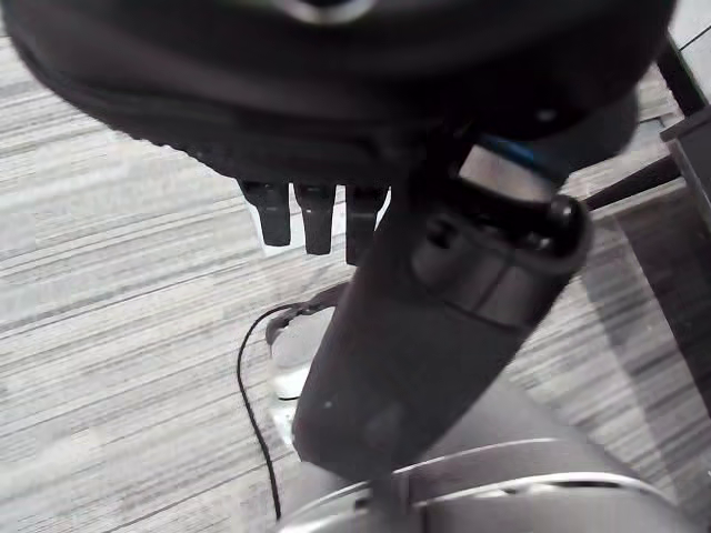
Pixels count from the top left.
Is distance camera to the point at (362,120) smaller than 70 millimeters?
yep
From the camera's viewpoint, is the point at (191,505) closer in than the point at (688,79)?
yep
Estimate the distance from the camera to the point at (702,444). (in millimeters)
688 millimeters
